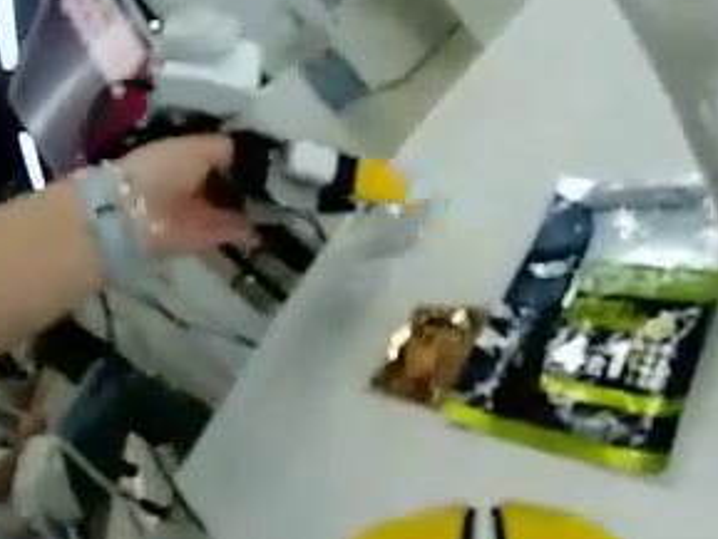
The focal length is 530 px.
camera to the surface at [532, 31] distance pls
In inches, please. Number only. 21
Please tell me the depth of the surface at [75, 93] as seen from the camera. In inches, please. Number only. 22
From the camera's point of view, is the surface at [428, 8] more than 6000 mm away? no
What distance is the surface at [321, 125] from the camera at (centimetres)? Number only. 221
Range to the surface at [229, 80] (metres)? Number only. 0.30
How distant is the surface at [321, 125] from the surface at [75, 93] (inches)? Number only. 67
